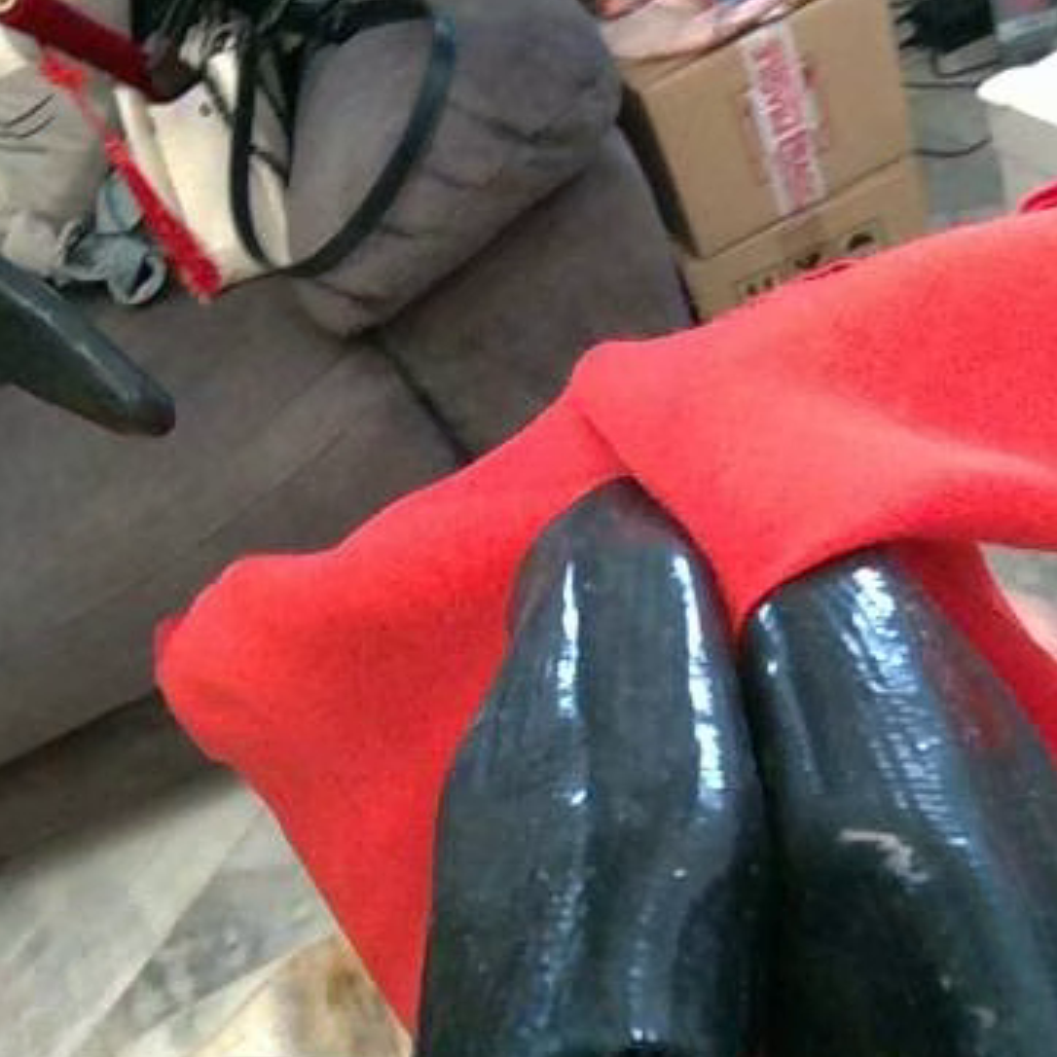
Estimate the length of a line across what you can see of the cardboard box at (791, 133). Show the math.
Real size ≈ 16.3 cm
Opposite edges: (741, 35), (824, 196)
Size in the image = sqrt((824 - 741)^2 + (196 - 35)^2) = 181 px
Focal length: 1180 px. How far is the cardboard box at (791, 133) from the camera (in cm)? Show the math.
Distance = focal length * real size / size in the image = 1180 * 16.3 / 181 = 106.3 cm
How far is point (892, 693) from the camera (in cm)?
6.0
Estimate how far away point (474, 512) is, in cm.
10.8
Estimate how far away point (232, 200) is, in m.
0.927
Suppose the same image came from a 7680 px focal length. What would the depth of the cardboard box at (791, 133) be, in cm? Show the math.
Distance = focal length * real size / size in the image = 7680 * 16.3 / 181 = 691.6 cm
